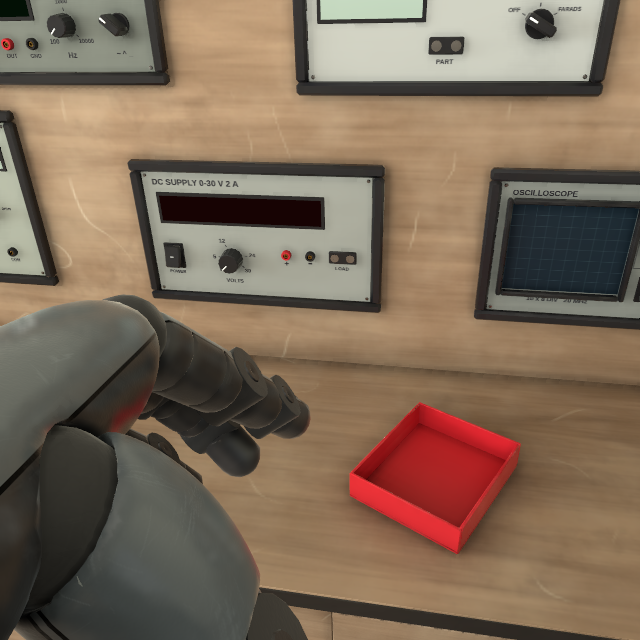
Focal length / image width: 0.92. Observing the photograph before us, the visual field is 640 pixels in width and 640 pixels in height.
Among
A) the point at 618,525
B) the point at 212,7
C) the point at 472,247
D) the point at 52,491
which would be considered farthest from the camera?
the point at 472,247

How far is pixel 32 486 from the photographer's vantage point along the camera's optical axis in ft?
0.239

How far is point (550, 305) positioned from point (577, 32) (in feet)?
0.965

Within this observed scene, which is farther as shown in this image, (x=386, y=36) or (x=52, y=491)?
(x=386, y=36)

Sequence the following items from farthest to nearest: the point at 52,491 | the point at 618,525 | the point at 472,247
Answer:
the point at 472,247
the point at 618,525
the point at 52,491

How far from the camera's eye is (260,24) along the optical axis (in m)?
0.617

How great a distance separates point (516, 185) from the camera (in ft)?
2.116

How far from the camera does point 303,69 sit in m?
0.619

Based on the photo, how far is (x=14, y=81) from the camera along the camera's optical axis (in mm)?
681

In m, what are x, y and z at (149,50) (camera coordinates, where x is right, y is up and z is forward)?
(-0.184, 0.291, 0.643)

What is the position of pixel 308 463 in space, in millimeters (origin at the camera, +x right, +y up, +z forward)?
(-12, -156, 646)

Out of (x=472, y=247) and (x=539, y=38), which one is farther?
(x=472, y=247)

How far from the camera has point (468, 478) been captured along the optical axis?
61.7 centimetres

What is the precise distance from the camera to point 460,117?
627mm

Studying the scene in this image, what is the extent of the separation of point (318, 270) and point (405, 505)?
30.9cm

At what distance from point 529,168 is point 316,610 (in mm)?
494

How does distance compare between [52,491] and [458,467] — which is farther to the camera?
[458,467]

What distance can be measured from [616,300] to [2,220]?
772 millimetres

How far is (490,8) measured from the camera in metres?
0.567

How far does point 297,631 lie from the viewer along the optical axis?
10.9 centimetres

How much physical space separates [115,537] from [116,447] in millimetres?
13

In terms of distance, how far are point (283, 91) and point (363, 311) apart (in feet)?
0.905

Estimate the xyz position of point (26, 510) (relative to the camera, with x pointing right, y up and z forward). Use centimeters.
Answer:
(-3.5, -2.2, 7.0)
